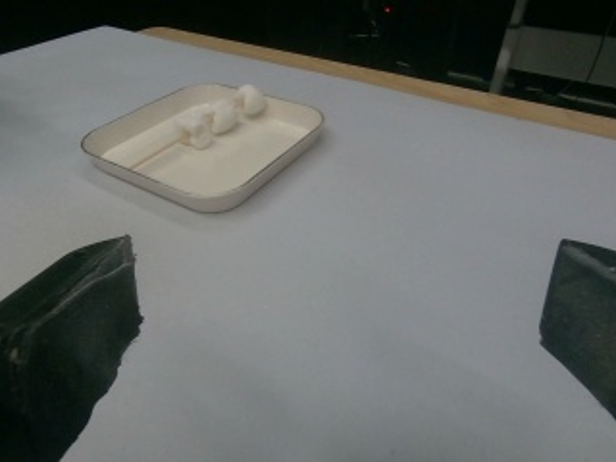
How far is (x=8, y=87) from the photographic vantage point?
0.441 metres

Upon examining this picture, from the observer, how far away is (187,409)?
17.2 centimetres

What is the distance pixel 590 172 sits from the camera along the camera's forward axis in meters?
0.312

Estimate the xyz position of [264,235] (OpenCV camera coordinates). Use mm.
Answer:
(-27, 3, 257)

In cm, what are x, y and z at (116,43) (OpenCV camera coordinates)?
(-26.2, -25.7, 56.1)

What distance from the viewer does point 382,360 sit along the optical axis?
7.50 inches

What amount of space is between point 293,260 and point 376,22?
191.7 cm

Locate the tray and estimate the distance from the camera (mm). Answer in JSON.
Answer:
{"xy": [206, 199], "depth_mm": 259}

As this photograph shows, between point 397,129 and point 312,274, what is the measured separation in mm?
187

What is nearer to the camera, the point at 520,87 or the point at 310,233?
the point at 310,233

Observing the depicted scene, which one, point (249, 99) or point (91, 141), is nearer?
point (91, 141)

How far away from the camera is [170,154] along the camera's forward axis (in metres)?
0.328

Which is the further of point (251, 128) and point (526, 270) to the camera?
point (251, 128)

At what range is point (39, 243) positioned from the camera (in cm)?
25.1

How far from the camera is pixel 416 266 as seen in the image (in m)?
0.237

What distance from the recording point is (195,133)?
33.7 centimetres

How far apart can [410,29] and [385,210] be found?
1.826 meters

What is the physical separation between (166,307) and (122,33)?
0.543m
